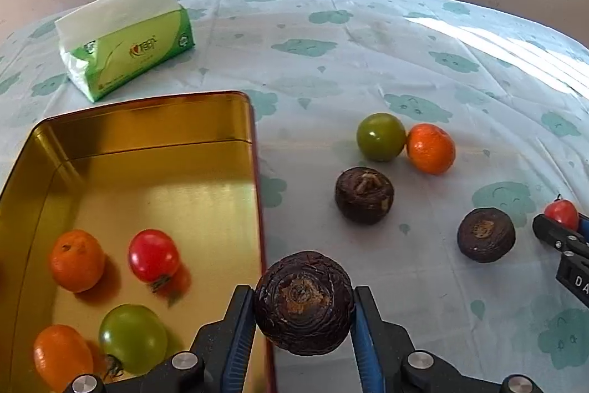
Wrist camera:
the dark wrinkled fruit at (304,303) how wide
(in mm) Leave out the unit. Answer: 34
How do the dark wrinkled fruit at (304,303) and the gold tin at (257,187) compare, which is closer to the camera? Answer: dark wrinkled fruit
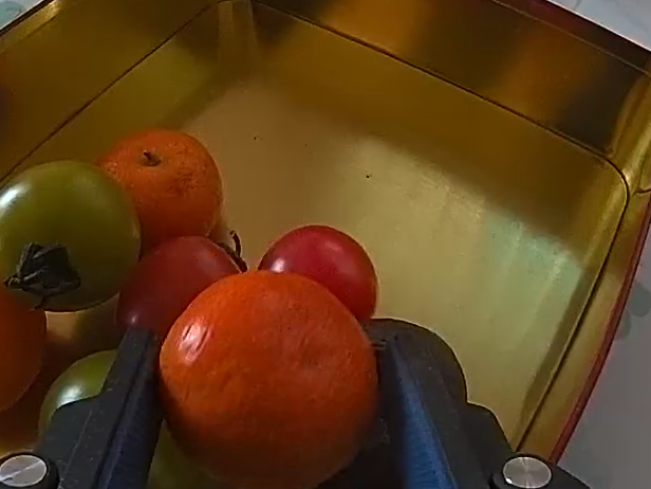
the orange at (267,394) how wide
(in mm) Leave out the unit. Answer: 39
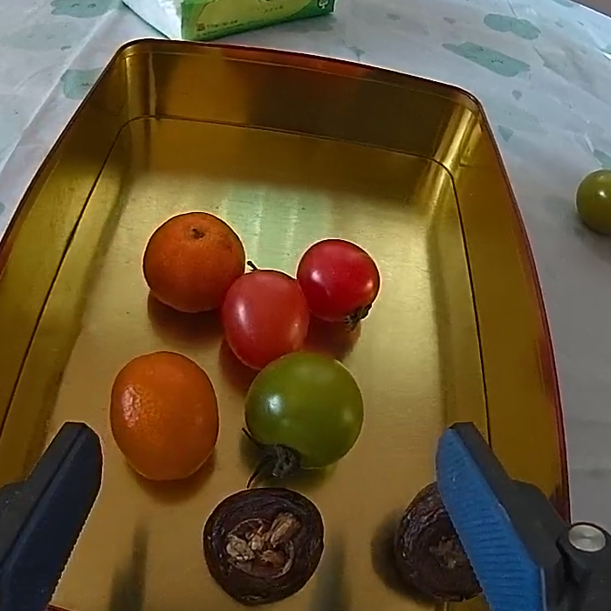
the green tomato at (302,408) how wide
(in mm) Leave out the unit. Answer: 37
